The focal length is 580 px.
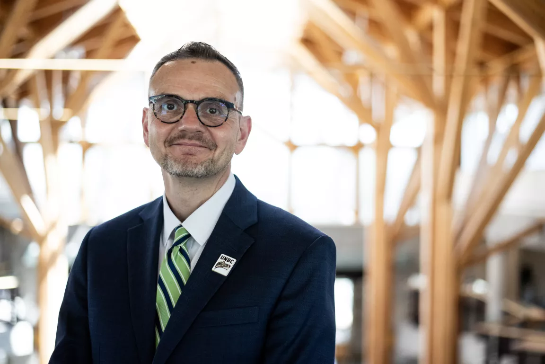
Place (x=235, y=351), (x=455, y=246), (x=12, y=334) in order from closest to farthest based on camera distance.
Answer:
(x=235, y=351)
(x=455, y=246)
(x=12, y=334)

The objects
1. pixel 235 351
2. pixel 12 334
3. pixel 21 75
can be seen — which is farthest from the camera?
pixel 12 334

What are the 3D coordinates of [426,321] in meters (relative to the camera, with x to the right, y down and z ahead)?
(1.96, 1.76, 7.32)

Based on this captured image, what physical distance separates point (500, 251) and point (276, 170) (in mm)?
5582

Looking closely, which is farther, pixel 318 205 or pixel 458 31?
pixel 318 205

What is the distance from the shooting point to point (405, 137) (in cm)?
1406

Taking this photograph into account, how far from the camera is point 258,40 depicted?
12.3 meters

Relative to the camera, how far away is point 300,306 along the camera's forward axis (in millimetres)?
1673

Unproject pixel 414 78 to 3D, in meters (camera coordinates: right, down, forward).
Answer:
(1.57, -1.14, 6.36)

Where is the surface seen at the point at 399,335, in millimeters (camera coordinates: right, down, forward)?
(3263, 3938, 14828)

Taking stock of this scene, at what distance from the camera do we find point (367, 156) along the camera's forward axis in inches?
563

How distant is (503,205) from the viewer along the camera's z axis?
1157 cm

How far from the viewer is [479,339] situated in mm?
11531

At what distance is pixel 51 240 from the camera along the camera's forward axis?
29.2 ft

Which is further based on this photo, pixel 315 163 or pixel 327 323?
pixel 315 163

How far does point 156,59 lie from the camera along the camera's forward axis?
796 centimetres

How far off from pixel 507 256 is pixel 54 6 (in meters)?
10.2

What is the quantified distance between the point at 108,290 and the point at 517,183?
10.8 metres

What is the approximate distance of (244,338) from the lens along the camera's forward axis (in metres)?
1.68

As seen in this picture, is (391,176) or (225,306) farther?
(391,176)

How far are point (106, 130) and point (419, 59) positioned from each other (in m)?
9.01

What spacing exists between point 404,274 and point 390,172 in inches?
118

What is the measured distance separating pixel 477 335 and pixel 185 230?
11.2 meters
